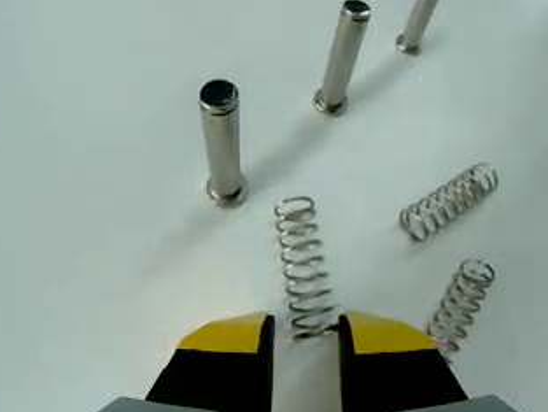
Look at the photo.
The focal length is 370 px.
Depth reading at point x=503, y=290?
0.138m

Report the depth value at point x=356, y=74.
0.186m

Between point x=76, y=269 and point x=391, y=197, which is further from where the shot was taken?
point x=391, y=197

Measure how much further back point x=365, y=102 is relative to point x=63, y=353.
0.060m

Tell me how far into the scene point x=119, y=265 sits, measured from the camera.
0.134m

Q: distance between point x=63, y=353 and point x=391, y=197?
0.149m

Straight-line distance, point x=503, y=290 to point x=356, y=74?
0.132m

